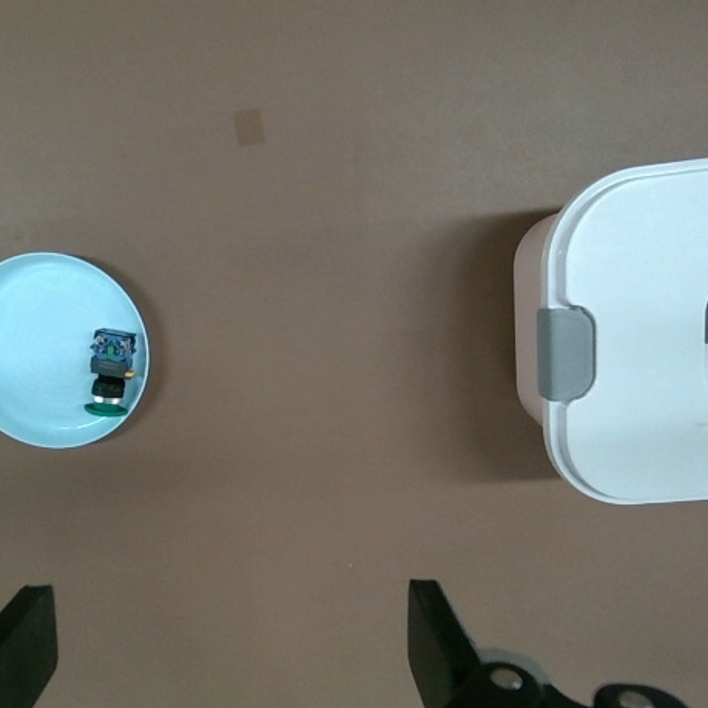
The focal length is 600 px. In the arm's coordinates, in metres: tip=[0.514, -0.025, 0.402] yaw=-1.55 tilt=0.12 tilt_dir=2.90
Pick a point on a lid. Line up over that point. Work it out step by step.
Lid: pixel (650, 321)
Spot straight below the gripper: (276, 345)
Offset right in the picture ≈ 0.259 m
Offset up in the picture ≈ 0.040 m
Picture right, in the arm's axes = (cos(yaw), sin(yaw)) = (cos(-1.55), sin(-1.55)) = (0.021, -1.000)
Picture up, in the arm's axes = (-sin(yaw), cos(yaw)) = (1.000, 0.021)
Move = offset right × picture right + offset up × picture up = 0.259 × (0.021, -1.000) + 0.040 × (1.000, 0.021) = (0.045, -0.258) m
Goal = tip + move = (0.514, -0.025) + (0.045, -0.258) = (0.559, -0.283) m
Length of the move = √(0.045² + (-0.258)²) = 0.262 m
Lined up before moving (within 0.02 m)? 0.262 ≥ 0.02, so no
